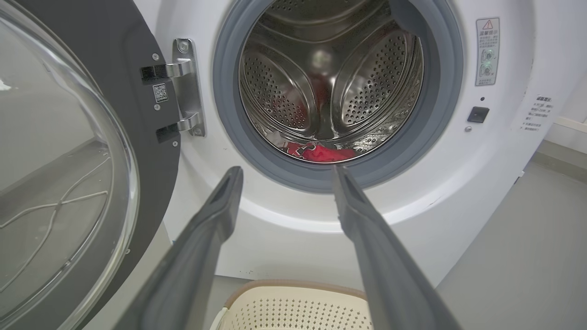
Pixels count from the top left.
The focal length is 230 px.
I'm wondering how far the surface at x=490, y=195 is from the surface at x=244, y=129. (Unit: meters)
It comes to 0.413 meters.
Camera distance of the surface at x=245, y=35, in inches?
About 11.4 inches from the camera.
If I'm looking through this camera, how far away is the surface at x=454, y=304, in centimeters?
I'd say 54.1 centimeters.
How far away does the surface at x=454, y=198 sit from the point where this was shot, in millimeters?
About 367 millimeters.
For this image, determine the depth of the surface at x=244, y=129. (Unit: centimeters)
37.2 centimeters or so.
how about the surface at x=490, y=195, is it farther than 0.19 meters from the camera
yep
